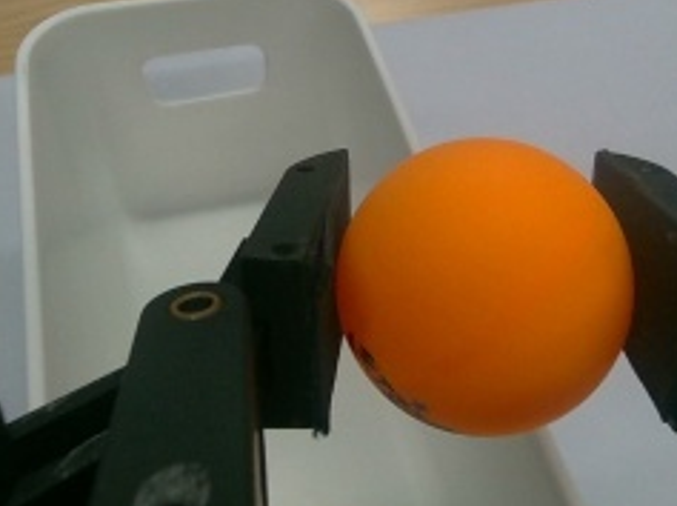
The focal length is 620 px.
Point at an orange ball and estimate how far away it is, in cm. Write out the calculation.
Pixel: (487, 258)
Edges: (338, 285), (632, 285)
Size in pixels = 632 − 338 = 294 px
Real size ≈ 4.1 cm
Depth = focal length × real size / size in pixels = 620 × 4.1 / 294 = 8.6 cm
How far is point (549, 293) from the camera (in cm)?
8.0
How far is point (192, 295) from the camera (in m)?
0.074
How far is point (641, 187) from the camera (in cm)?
9.1
